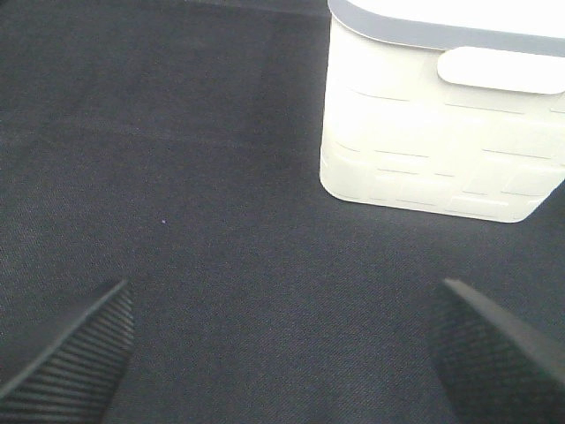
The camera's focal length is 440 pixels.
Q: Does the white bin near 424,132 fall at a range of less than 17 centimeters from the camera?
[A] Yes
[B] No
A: [B]
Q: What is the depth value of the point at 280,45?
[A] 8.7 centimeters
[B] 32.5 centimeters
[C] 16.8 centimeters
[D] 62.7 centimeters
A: [D]
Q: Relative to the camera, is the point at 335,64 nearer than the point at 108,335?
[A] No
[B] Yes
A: [A]
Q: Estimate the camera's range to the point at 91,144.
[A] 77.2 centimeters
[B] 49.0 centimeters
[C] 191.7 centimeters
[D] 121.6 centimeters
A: [B]
